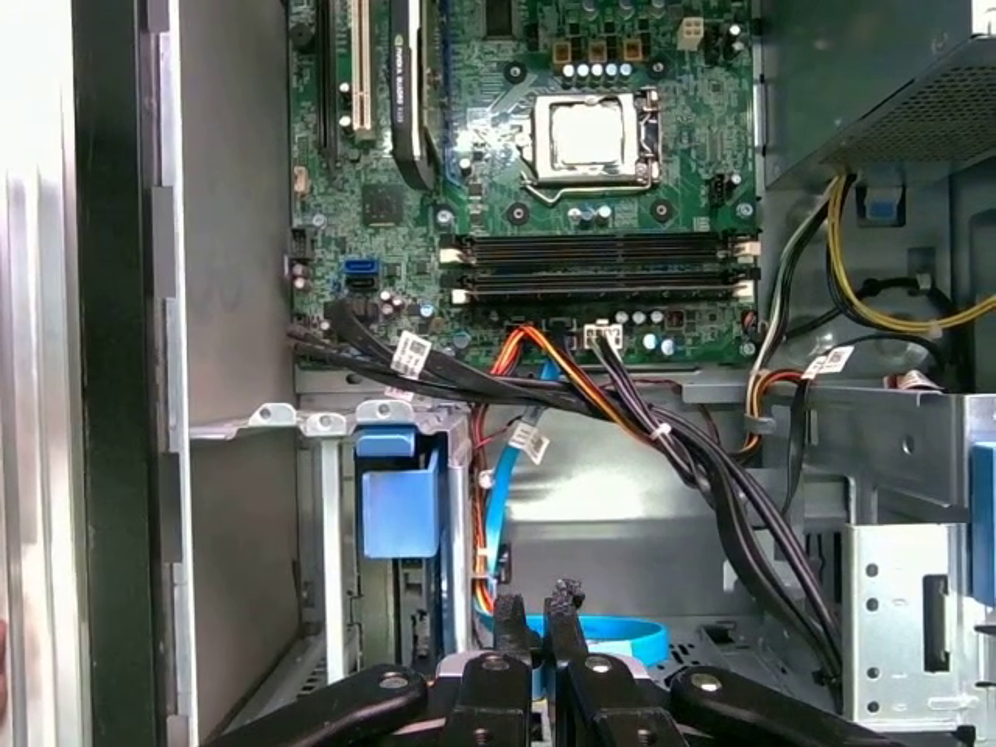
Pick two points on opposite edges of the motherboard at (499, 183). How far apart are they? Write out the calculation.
True size: about 24.3 cm
Edges: (291, 183), (754, 183)
Size in the image = 754 - 291 = 463 px
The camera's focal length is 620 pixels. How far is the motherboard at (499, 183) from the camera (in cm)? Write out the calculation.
Depth = focal length * true size / size in the image = 620 * 24.3 / 463 = 32.5 cm
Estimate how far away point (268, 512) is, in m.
0.297
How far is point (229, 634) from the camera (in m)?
0.245
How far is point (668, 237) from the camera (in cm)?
31.7
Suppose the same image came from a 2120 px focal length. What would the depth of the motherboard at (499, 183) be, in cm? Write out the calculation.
Depth = focal length * true size / size in the image = 2120 * 24.3 / 463 = 111.3 cm
